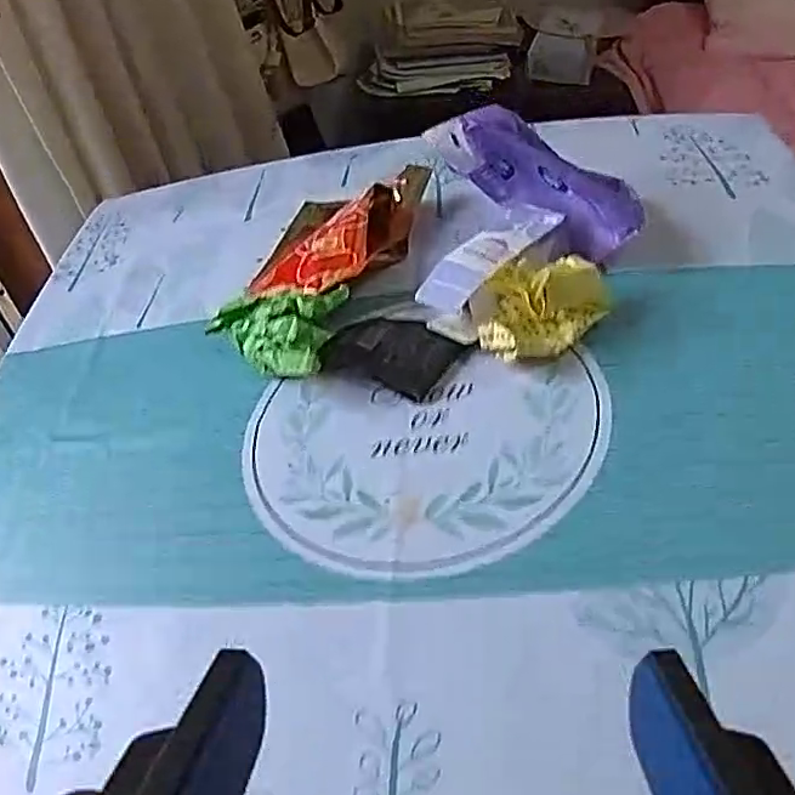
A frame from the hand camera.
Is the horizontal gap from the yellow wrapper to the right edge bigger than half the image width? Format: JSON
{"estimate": "no"}
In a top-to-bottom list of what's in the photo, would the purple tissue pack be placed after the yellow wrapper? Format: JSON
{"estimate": "no"}
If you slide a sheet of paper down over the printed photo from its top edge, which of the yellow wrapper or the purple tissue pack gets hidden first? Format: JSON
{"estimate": "the purple tissue pack"}
